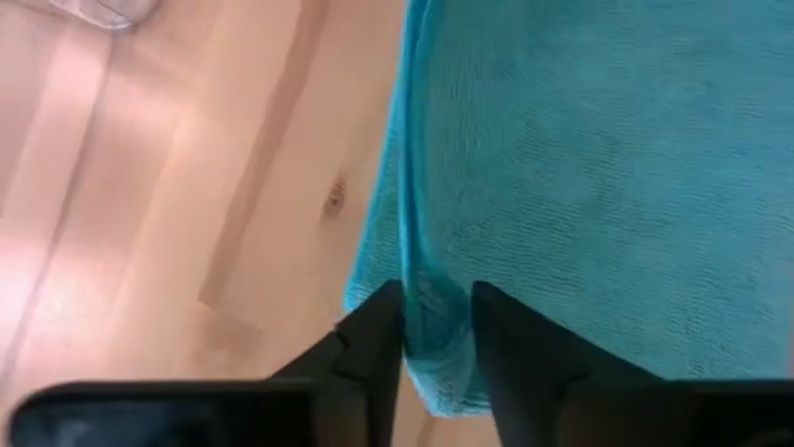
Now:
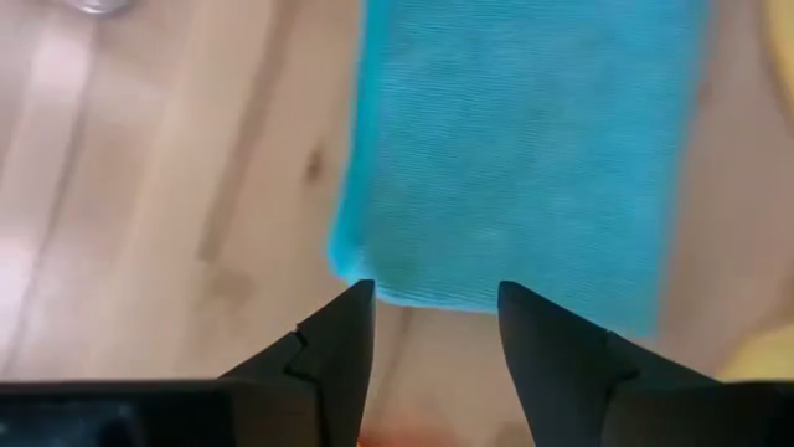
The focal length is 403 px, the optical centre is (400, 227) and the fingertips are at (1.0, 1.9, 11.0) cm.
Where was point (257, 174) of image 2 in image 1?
[270, 207]
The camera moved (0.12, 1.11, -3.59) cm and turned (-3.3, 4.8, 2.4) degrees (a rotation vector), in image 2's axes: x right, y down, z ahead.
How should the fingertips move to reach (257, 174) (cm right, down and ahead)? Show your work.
Same point in image 1: (270, 207)
Lens distortion: small
Without the rotation = (270, 207) rotated by (3.3, -4.8, -2.4) degrees = (230, 189)
Shift in x = 230 - 257 = -27 px
Pixels from centre = 230 - 400 = -170 px
Depth = (focal length * move right - pixels from centre * move ahead) / shift = (403 * 0.12 - (-170) * (-3.59)) / (-27) = (48.36 - 610.3) / (-27) = -561.94 / (-27) = 20.8 cm
Right of the camera = (x - centre x) * depth / focal length = (257 - 400) * 20.8 / 403 = -7.4 cm
Down from the camera = (y - centre y) * depth / focal length = (174 - 227) * 20.8 / 403 = -2.7 cm
From the fingertips = (right, down, depth) - fingertips = (-7.4, -2.7, 20.8) - (1.0, 1.9, 11.0) = (-8.4, -4.6, 9.8) cm
Would the fingertips close on that exact spot? no
